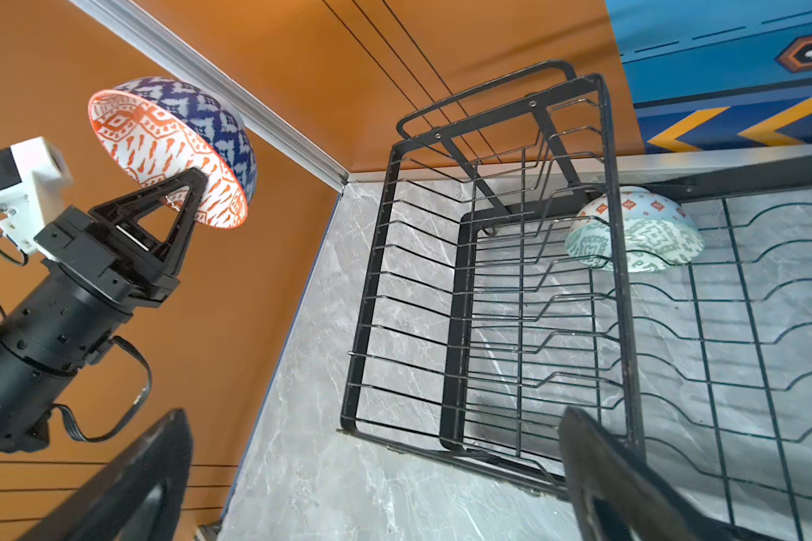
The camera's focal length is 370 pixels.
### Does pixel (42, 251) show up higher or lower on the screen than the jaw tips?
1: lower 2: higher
2: higher

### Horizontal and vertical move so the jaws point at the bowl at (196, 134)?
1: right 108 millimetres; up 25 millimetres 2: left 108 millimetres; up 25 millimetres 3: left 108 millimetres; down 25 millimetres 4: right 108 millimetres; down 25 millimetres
2: left 108 millimetres; up 25 millimetres

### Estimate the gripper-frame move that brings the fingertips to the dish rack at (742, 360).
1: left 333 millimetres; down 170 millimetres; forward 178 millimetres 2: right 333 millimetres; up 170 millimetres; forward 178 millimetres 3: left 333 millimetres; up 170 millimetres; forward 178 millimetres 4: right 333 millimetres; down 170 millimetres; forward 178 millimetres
4: right 333 millimetres; down 170 millimetres; forward 178 millimetres

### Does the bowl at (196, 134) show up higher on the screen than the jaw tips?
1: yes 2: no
1: yes

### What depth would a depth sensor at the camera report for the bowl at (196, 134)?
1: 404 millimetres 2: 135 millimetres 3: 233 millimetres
3: 233 millimetres

